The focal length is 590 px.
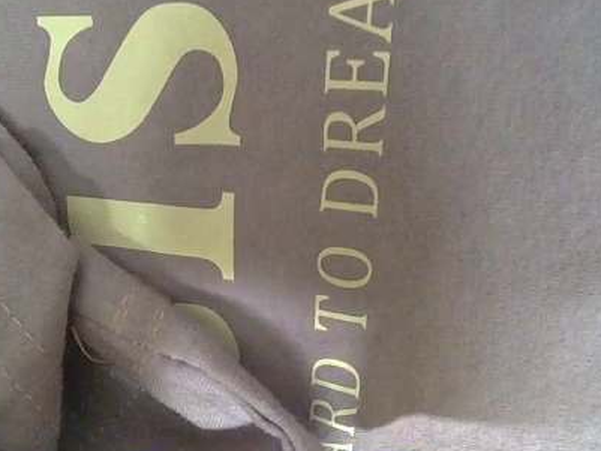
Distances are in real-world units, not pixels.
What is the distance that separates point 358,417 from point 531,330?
0.109 ft

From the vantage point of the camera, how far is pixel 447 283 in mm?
95

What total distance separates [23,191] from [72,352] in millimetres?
32

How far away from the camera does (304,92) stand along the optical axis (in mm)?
90

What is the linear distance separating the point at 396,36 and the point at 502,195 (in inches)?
1.10

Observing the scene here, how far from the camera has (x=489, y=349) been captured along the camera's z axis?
0.098 meters

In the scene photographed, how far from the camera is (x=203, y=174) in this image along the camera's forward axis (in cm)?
9.7

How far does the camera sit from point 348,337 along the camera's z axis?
10.0cm

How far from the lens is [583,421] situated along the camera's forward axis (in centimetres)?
9.8

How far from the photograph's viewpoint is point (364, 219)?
9.4cm

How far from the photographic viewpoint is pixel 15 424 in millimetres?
93

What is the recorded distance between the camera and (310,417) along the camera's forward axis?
10.6 centimetres

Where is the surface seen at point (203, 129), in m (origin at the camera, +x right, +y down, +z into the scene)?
(-0.016, -0.015, 0.095)

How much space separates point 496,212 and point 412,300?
0.019 m

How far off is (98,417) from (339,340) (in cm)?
4.9

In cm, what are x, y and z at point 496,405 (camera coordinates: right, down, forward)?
(3.3, 3.1, 10.0)

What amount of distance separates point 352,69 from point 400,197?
2.0 centimetres

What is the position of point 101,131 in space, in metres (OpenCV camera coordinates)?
(-0.034, -0.016, 0.098)
